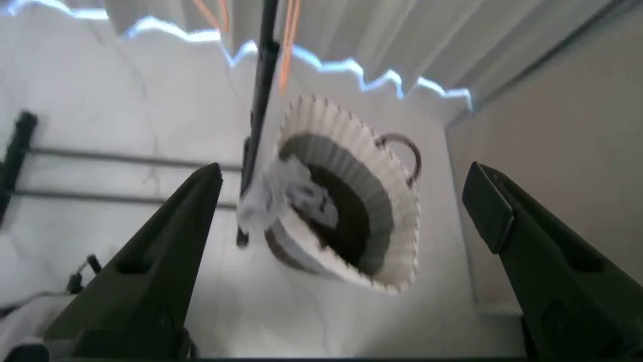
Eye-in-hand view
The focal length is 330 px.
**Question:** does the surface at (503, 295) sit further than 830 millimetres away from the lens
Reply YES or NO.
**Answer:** YES

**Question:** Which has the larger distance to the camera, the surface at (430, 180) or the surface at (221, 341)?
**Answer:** surface at (430, 180)

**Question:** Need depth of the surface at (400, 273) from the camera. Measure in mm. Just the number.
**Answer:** 788

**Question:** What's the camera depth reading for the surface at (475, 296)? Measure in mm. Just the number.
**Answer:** 1232

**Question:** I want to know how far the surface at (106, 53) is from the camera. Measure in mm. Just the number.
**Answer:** 1204

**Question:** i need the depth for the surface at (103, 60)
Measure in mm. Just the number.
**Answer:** 1192

